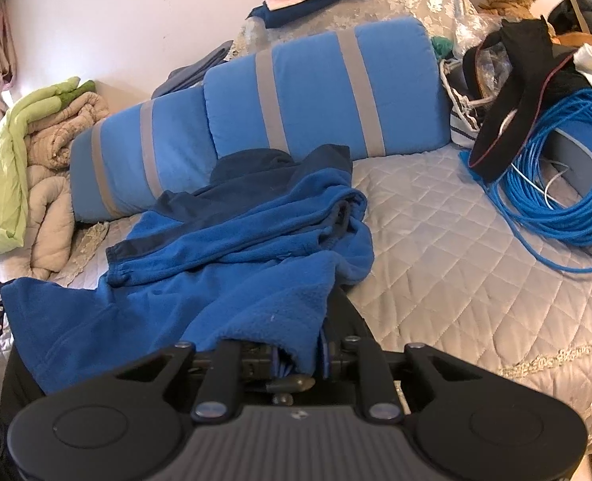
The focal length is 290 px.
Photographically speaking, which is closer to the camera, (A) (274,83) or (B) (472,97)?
(B) (472,97)

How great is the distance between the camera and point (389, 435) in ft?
0.15

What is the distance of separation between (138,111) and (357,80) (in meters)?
0.60

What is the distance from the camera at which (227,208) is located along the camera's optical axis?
1.911 feet

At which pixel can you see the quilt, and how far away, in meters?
(438, 255), 0.347 meters

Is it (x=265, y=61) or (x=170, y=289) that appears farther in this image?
(x=265, y=61)

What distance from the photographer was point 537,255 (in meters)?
0.28

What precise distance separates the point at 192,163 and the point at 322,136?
344 mm

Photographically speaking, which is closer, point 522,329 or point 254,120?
point 522,329

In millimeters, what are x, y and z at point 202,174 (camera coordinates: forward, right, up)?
(735, -243, 173)

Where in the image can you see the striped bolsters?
(319, 101)

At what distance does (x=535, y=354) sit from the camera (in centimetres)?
19.8

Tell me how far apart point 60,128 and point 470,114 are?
1225 mm

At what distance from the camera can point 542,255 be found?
0.28m

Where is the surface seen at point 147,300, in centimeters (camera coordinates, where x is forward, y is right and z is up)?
(38.4, -21.5, -8.5)

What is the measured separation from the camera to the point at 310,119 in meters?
0.63

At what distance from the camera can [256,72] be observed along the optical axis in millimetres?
626

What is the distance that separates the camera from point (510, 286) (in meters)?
0.27

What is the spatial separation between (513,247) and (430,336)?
18.1 centimetres
